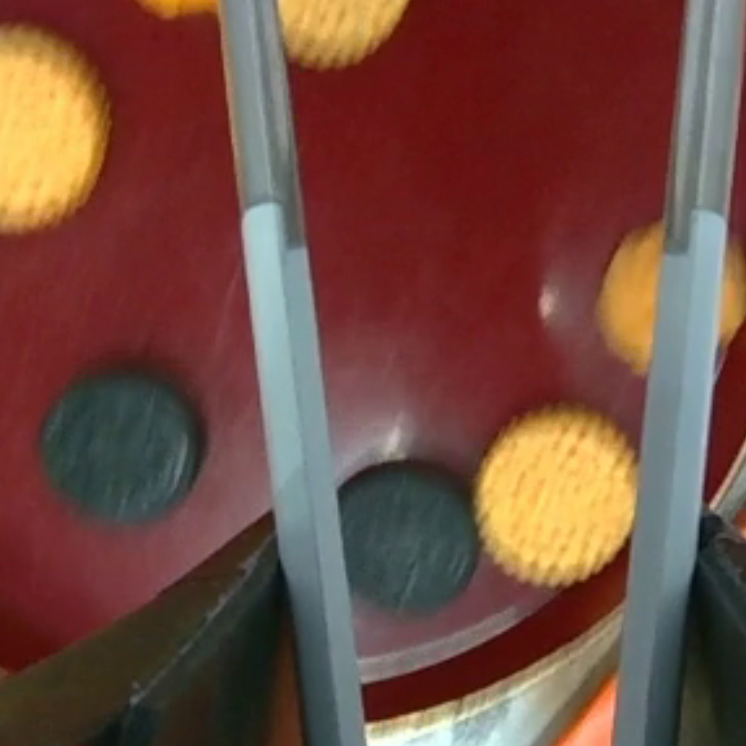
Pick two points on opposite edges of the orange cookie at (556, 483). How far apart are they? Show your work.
Actual size ≈ 5.3 cm
Endpoints: (556, 406), (556, 586)
Apparent size = 586 - 406 = 180 px
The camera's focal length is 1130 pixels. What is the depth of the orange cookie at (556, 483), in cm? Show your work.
Distance = focal length · actual size / apparent size = 1130 · 5.3 / 180 = 33.3 cm
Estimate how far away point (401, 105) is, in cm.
31.9
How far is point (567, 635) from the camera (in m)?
0.328
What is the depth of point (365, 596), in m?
0.328
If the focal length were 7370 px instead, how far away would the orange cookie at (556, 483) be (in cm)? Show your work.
Distance = focal length · actual size / apparent size = 7370 · 5.3 / 180 = 217.0 cm
